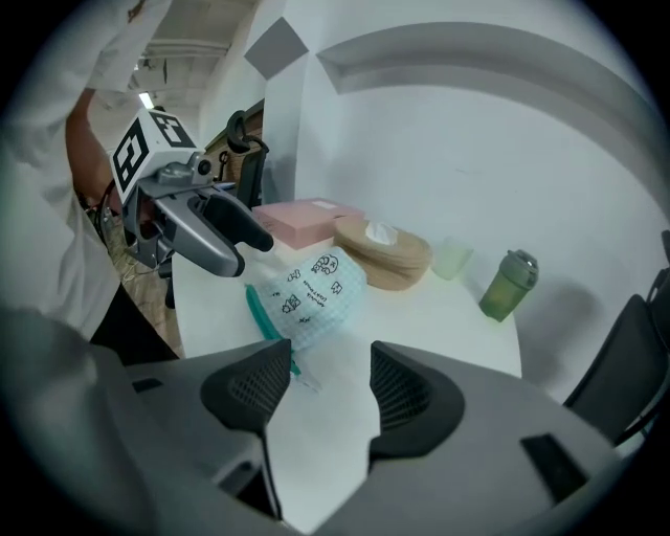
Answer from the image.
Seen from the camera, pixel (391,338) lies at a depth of 0.209 m.
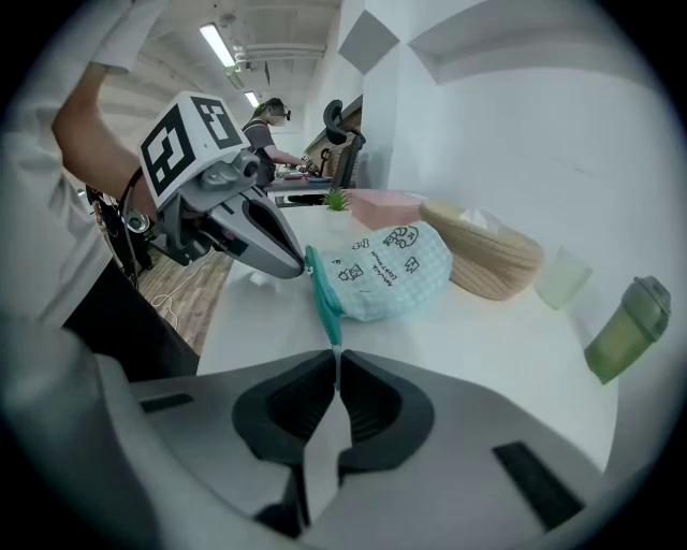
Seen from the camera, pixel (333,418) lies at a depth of 0.086 m.
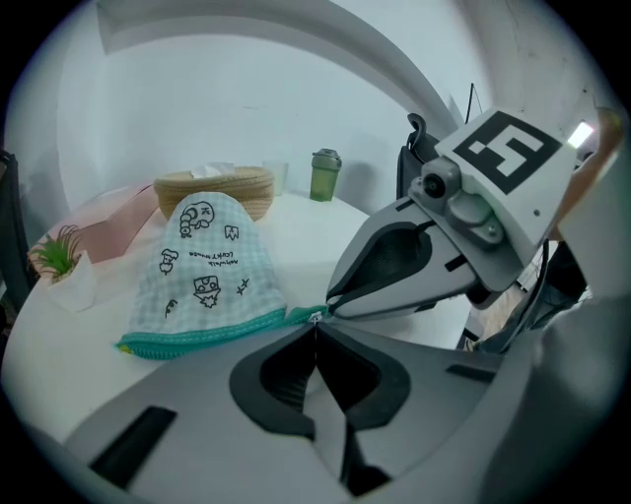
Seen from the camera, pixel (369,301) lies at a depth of 0.095 m.
